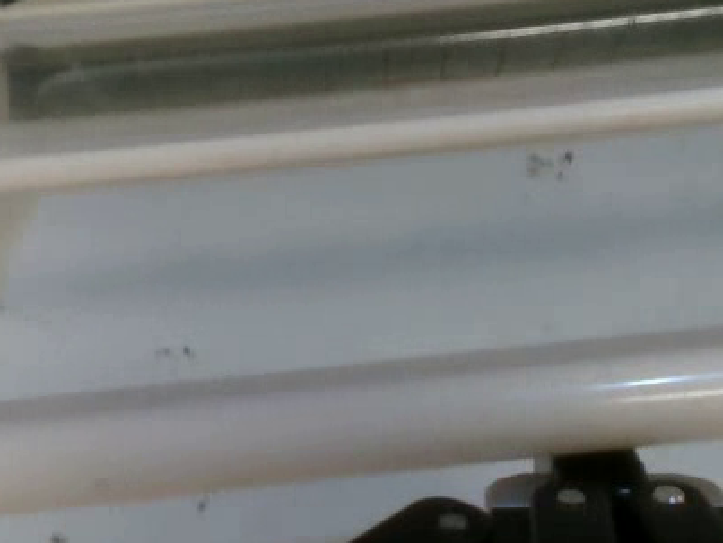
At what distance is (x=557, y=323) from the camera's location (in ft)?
1.121

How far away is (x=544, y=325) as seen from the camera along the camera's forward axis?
34.2 cm

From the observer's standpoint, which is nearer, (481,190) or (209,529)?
(209,529)

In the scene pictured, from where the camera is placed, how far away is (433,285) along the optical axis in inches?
14.05

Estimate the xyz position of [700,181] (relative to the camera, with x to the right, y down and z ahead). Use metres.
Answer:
(0.118, -0.031, 0.378)

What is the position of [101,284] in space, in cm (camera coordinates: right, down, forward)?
(-8.8, 0.4, 37.1)

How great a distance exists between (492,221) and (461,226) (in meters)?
0.011

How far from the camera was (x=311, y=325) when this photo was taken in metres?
0.350

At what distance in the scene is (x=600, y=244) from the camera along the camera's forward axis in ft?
1.188

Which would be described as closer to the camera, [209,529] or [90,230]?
[209,529]

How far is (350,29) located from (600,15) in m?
0.086

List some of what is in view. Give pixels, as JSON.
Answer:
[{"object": "bar", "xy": [384, 413]}]

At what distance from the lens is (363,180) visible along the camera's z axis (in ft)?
1.291

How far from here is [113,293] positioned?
0.367m

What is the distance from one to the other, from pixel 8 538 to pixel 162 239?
0.117 metres

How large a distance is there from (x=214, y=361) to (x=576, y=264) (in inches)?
4.82

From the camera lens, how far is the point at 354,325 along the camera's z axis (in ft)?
1.143
